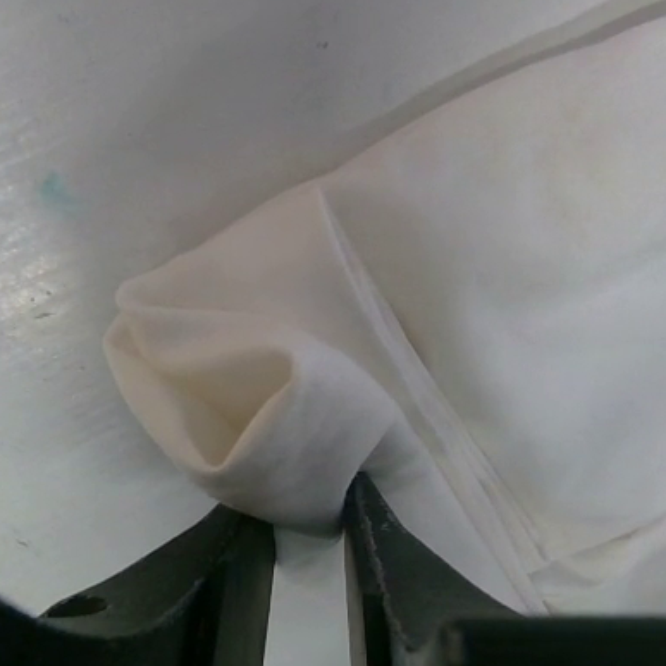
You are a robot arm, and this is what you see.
Operator: The white cloth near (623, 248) within 4 centimetres of the fingers' ends?
Robot: No
